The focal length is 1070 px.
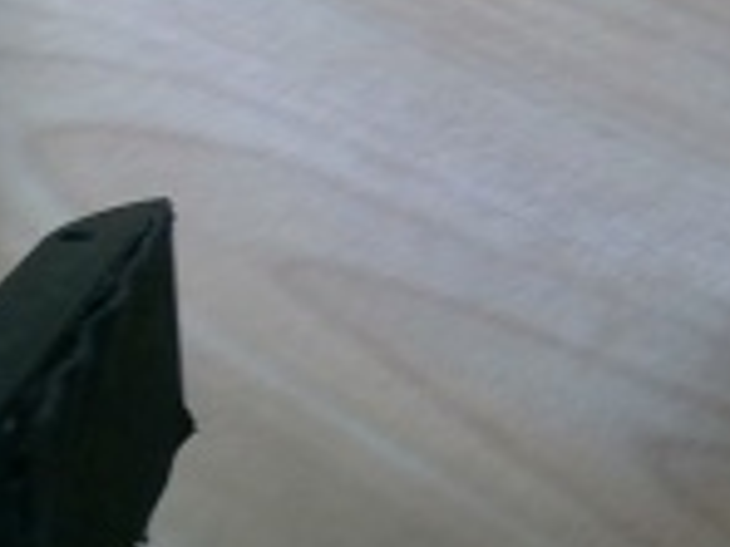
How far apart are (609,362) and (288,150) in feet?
0.161

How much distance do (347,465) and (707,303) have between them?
0.048 meters

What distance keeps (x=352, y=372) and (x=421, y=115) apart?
0.034 metres

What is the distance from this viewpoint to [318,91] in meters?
0.141

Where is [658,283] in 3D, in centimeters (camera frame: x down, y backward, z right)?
(0.1, -13.1, 3.6)

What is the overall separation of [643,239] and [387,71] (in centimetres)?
4.0

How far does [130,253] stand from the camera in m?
0.090

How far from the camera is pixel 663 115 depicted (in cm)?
13.4

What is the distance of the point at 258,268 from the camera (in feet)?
0.453

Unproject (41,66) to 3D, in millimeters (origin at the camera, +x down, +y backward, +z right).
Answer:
(-28, -147, -44)

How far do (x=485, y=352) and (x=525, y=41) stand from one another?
4.1cm

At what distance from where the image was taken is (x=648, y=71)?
0.135 m

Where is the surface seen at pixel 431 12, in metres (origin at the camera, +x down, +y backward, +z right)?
(-0.035, -0.140, 0.009)

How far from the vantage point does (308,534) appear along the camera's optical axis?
132 millimetres

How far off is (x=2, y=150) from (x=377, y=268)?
2.10 inches

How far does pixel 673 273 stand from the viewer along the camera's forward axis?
131mm

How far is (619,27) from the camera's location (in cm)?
13.6

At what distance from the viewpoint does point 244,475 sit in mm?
134
